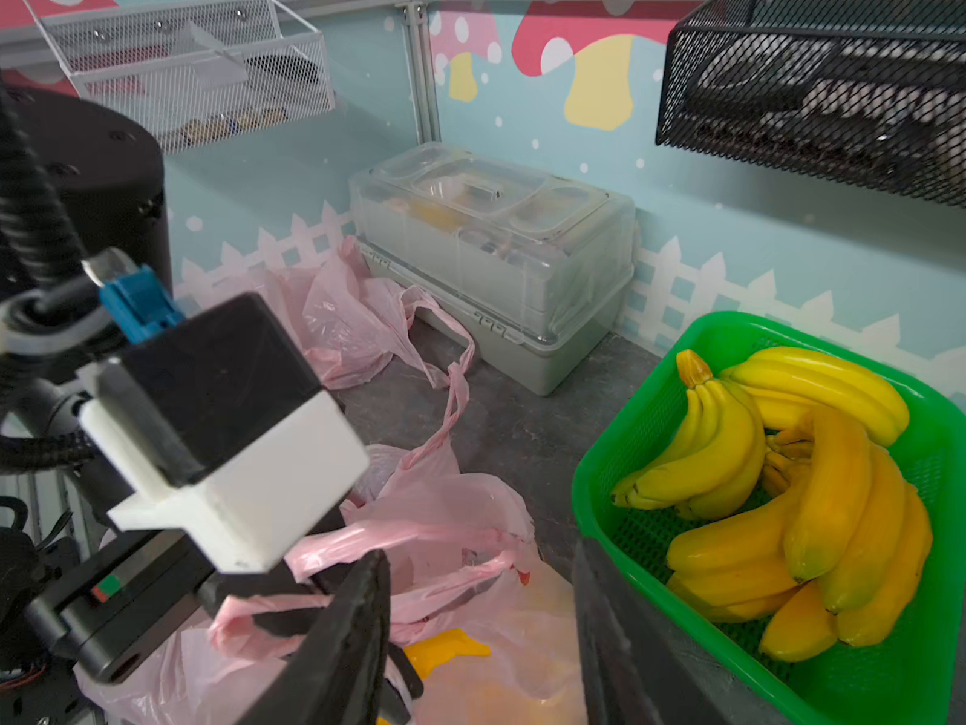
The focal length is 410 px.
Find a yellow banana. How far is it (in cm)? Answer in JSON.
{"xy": [838, 485], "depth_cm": 32.2}
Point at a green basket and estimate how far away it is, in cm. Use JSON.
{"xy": [890, 682], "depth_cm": 29.1}
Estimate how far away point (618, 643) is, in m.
0.07
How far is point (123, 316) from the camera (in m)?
0.09
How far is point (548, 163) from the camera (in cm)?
65.9
